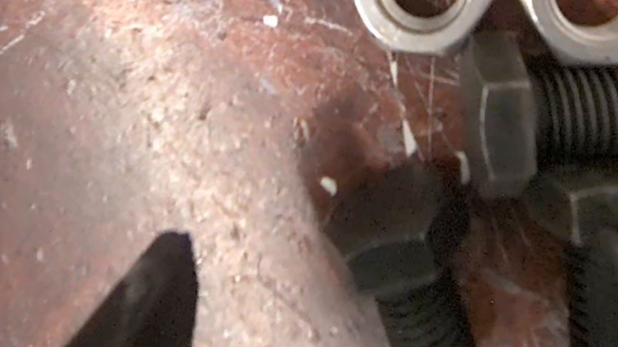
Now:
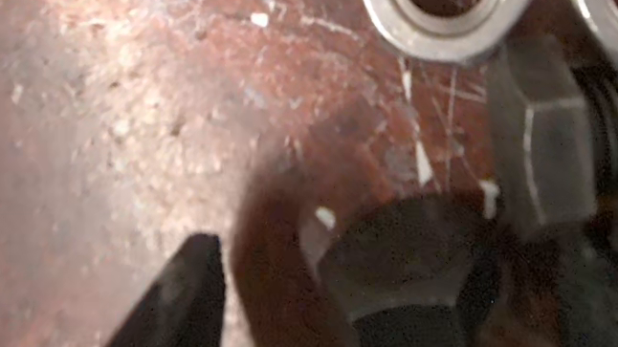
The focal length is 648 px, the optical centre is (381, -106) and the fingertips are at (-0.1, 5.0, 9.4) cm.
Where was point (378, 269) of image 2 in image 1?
[368, 219]
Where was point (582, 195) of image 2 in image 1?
[526, 159]
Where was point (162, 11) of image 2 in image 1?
[189, 16]
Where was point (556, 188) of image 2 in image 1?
[505, 153]
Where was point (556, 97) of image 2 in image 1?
[508, 79]
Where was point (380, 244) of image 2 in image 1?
[370, 201]
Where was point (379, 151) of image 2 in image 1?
[372, 129]
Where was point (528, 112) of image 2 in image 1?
[484, 90]
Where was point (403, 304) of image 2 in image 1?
[385, 242]
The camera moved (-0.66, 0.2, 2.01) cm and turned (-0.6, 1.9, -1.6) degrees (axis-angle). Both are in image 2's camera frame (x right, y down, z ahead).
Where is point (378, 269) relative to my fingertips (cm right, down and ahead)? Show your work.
Match in image 1: (368, 219)
Lens distortion: small
Corrected for the turn = (368, 219) rotated by (0.6, -1.9, 1.6) degrees = (338, 210)
Shift in y = 210 - 269 = -59 px
Pixels from centre = 210 - (-106) = 316 px
Depth = (focal length · move down - pixels from centre · move ahead) / shift = (648 · 0.2 - 316 · 2.01) / (-59) = (129.6 - 635.16) / (-59) = -505.56 / (-59) = 8.6 cm
Right of the camera ≈ 0.0 cm
Down from the camera ≈ 4.7 cm
From the fingertips = (right, down, depth) - fingertips = (0.0, 4.7, 8.6) - (-0.1, 5.0, 9.4) = (0.1, -0.3, -0.8) cm
Between the fingers? yes
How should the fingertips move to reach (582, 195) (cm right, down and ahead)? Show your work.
Match in image 1: (526, 159)
Lens distortion: small
Corrected for the turn = (526, 159) rotated by (0.6, -1.9, 1.6) degrees = (496, 153)
Shift in x = 496 - 582 = -86 px
Pixels from centre = 496 - 381 = 115 px
Depth = (focal length · move right - pixels from centre · move ahead) / shift = (648 · (-0.66) - 115 · 2.01) / (-86) = (-427.68 - 231.15) / (-86) = -658.83 / (-86) = 7.7 cm
Right of the camera ≈ 2.4 cm
Down from the camera ≈ 3.3 cm
From the fingertips = (right, down, depth) - fingertips = (2.4, 3.3, 7.7) - (-0.1, 5.0, 9.4) = (2.5, -1.7, -1.7) cm
Between the fingers? no
